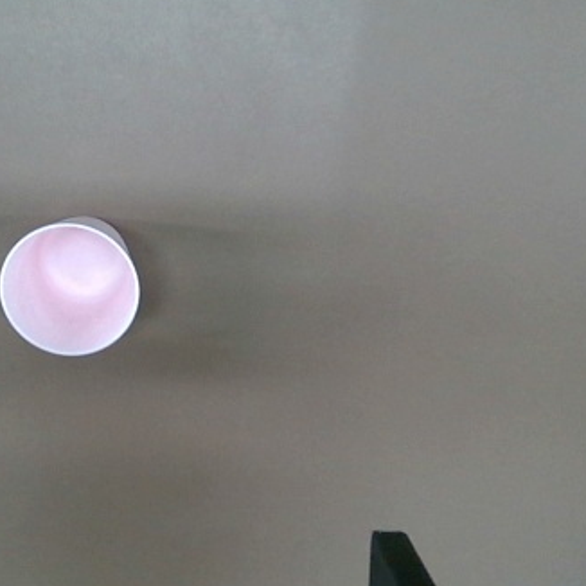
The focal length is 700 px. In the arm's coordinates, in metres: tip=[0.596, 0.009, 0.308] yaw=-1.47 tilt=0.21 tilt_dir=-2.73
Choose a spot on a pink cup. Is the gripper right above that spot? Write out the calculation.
Pink cup: pixel (69, 279)
Where the gripper would land: (165, 243)
Gap right in the image: about -0.064 m
Gap up in the image: about -0.021 m
Image right, in the arm's axes = (cos(yaw), sin(yaw)) = (cos(-1.47), sin(-1.47)) = (0.101, -0.995)
Image up, in the arm's axes = (-sin(yaw), cos(yaw)) = (0.995, 0.101)
Move = gap right * image right + gap up * image up = -0.064 * (0.101, -0.995) + (-0.021) * (0.995, 0.101) = (-0.027, 0.062) m
New position = tip + move = (0.596, 0.009) + (-0.027, 0.062) = (0.569, 0.071) m
Length of the move = sqrt((-0.027)^2 + 0.062^2) = 0.068 m
Lined up (within 0.02 m)? 0.068 >= 0.02, so no
